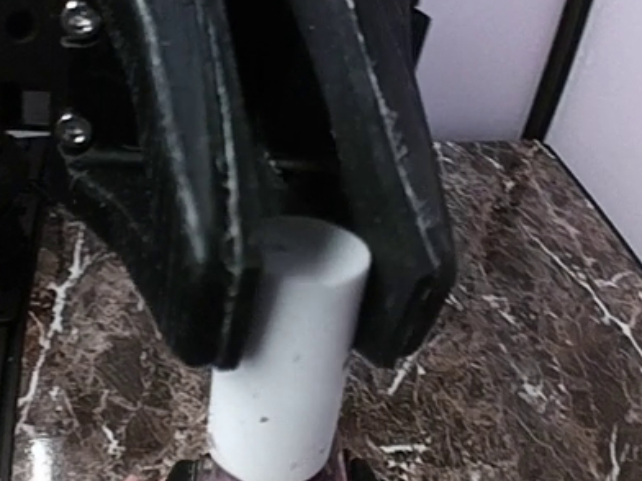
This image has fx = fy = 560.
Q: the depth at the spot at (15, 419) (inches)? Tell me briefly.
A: Looks like 15.9in.
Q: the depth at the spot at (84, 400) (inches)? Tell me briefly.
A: Looks like 16.9in.
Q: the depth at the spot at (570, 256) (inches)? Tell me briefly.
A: Looks like 25.3in.
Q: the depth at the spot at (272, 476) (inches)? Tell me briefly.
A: Looks like 2.7in.
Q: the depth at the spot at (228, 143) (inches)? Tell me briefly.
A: Looks like 2.0in.
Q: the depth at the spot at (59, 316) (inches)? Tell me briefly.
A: Looks like 19.1in.
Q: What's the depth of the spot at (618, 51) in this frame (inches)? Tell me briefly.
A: 26.7in, roughly.
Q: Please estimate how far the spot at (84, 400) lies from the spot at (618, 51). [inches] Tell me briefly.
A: About 30.3in.
